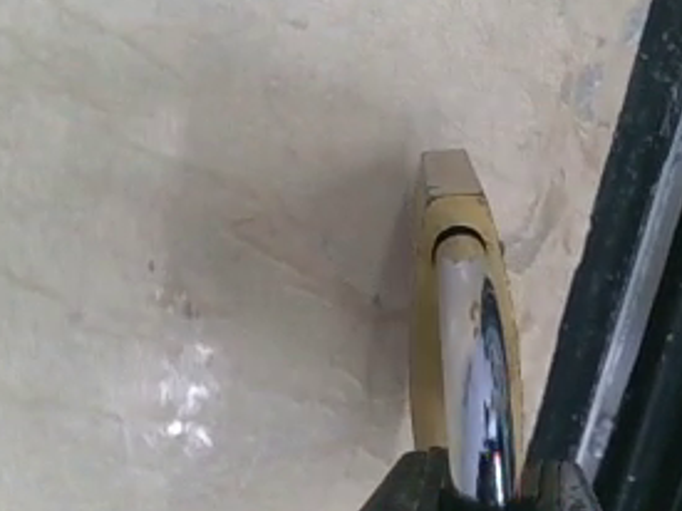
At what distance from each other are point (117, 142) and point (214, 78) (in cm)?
2.0

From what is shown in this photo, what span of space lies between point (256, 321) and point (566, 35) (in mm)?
87

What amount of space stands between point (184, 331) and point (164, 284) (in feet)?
0.033

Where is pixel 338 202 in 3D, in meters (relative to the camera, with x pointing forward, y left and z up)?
(0.212, 0.000, 0.010)

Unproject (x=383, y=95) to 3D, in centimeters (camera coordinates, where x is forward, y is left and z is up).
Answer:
(21.0, -0.9, 3.1)

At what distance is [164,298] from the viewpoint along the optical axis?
20.4cm

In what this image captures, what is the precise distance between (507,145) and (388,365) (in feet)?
0.174

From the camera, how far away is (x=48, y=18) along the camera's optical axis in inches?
7.16

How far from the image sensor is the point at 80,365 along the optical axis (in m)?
0.200

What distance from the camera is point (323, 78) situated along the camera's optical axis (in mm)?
204

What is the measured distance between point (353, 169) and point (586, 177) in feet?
0.190

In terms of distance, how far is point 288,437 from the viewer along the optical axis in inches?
8.79

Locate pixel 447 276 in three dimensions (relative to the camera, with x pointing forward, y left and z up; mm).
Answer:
(156, -16, -3)

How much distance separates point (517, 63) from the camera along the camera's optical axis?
22.1 cm

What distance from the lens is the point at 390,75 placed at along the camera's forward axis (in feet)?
0.687

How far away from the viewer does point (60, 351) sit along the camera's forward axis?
19.8 centimetres

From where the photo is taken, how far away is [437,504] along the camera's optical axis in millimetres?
119
